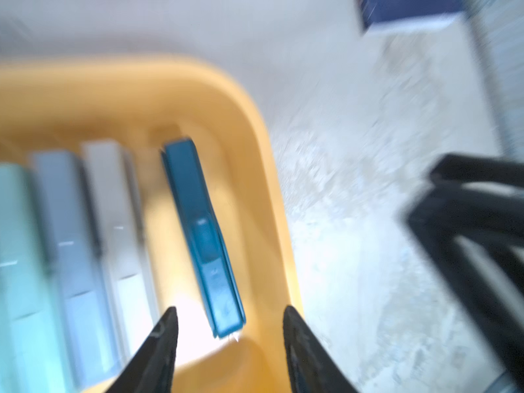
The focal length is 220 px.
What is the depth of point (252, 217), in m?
0.171
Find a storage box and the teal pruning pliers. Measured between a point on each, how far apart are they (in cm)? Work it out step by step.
Storage box: at (251, 136), depth ≈ 14.0 cm
Teal pruning pliers: at (200, 234), depth ≈ 16.0 cm
Difference across the image ≈ 7.2 cm
Depth difference = 16.0 − 14.0 = 2.0 cm
Total distance = √(difference across the image² + depth difference²) = √(7.2² + 2.0²) = 7.5 cm
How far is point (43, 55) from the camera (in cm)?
15.7
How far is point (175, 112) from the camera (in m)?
0.148
